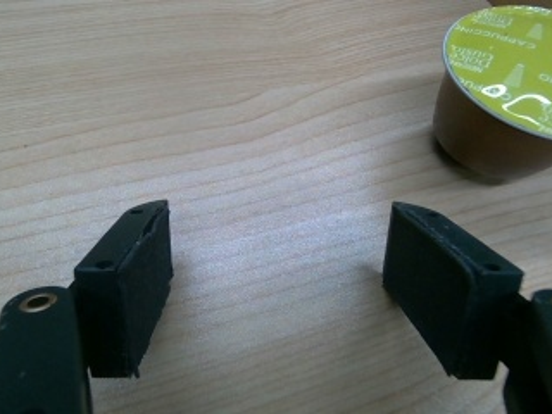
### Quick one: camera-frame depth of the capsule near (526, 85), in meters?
0.102 m

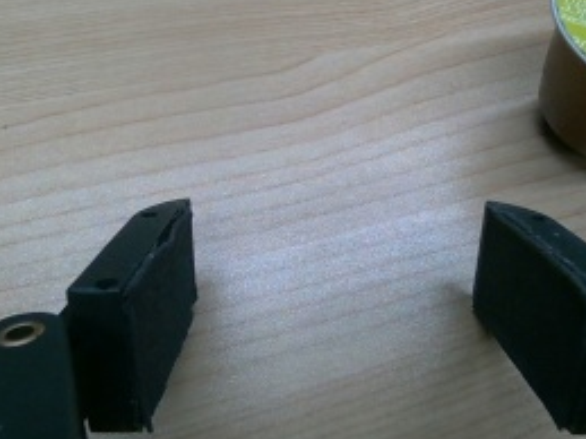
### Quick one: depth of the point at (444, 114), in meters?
0.134 m

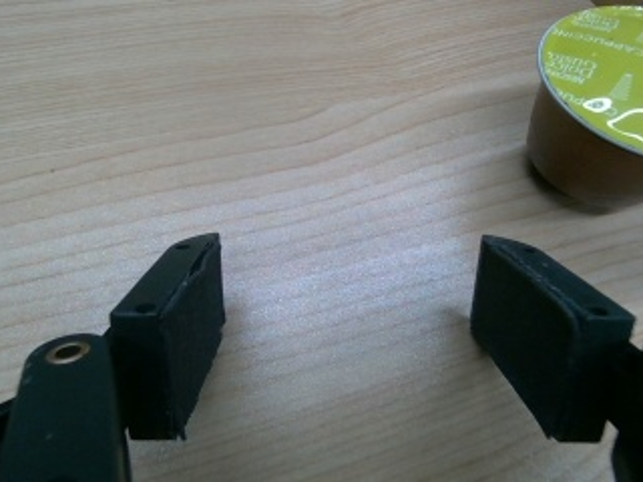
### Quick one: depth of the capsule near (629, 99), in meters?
0.098 m

